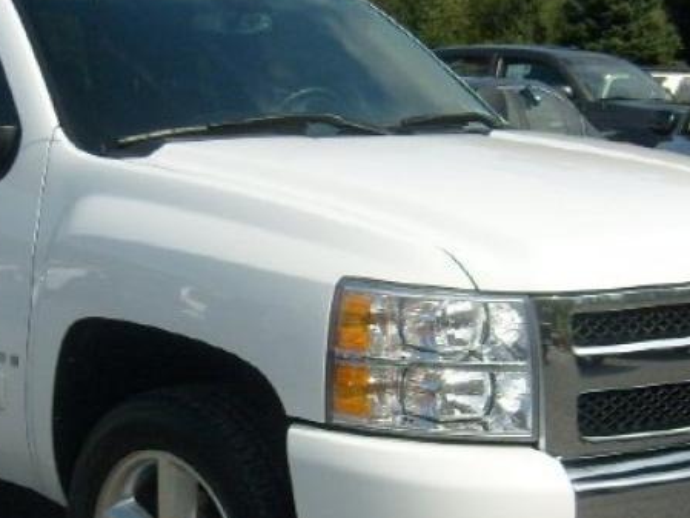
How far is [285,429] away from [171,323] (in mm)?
386

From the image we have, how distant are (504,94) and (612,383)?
8615 mm

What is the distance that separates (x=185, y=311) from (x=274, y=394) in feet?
0.94

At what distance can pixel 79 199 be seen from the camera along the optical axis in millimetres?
4241

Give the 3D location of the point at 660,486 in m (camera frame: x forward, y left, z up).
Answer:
(3.65, -0.68, -0.49)

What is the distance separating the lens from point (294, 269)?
3.67 meters

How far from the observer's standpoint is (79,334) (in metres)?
4.18

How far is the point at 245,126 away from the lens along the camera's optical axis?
4.62m

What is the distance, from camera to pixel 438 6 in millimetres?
49002

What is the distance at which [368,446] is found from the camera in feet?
11.5

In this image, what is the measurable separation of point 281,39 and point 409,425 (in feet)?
6.31

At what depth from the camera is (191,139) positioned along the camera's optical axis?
14.6ft

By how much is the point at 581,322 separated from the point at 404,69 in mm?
1949

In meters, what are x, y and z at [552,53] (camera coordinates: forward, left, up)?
(19.24, -2.32, 2.31)

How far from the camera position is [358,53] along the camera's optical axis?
532 cm

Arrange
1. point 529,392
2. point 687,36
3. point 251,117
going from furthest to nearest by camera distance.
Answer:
point 687,36 > point 251,117 > point 529,392

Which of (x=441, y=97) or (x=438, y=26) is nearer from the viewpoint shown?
(x=441, y=97)

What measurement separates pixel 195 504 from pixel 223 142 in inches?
39.4

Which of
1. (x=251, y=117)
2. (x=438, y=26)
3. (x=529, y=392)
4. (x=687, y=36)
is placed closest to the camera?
(x=529, y=392)

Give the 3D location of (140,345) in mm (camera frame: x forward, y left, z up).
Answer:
(4129, 505, -212)

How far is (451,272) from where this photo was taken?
11.7ft

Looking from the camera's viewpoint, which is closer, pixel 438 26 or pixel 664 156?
pixel 664 156

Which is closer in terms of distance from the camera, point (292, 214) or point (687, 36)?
point (292, 214)
